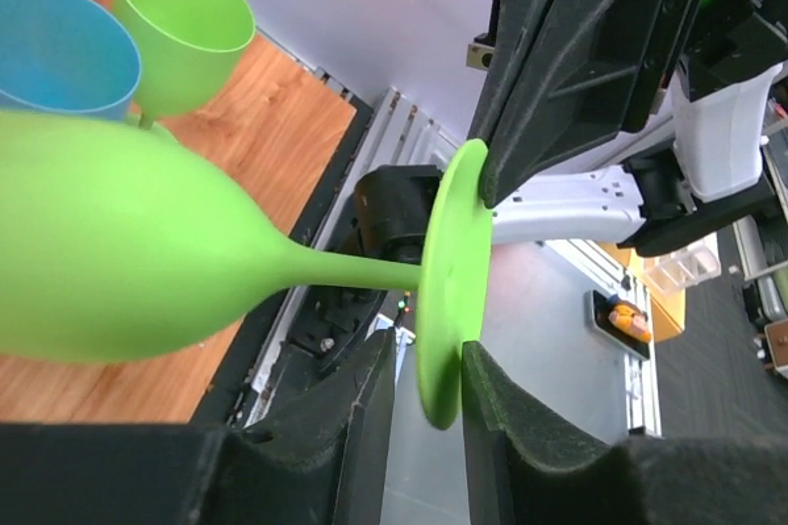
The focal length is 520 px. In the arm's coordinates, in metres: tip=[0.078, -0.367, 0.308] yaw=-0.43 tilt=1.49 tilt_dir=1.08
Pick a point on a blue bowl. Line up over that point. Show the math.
Blue bowl: pixel (69, 57)
Where the gripper would land: (426, 346)
Offset right in the picture ≈ -0.151 m
Offset up in the picture ≈ 0.204 m
Picture right, in the arm's axes = (cos(yaw), sin(yaw)) = (cos(-0.43), sin(-0.43)) = (0.909, -0.417)
Picture up, in the arm's axes = (-sin(yaw), cos(yaw)) = (0.417, 0.909)
Move = offset right × picture right + offset up × picture up = -0.151 × (0.909, -0.417) + 0.204 × (0.417, 0.909) = (-0.052, 0.248) m
Goal = tip + move = (0.078, -0.367) + (-0.052, 0.248) = (0.026, -0.119) m
Distance to move = √((-0.052)² + 0.248²) = 0.253 m
Lined up already (within 0.02 m)? 0.253 ≥ 0.02, so no
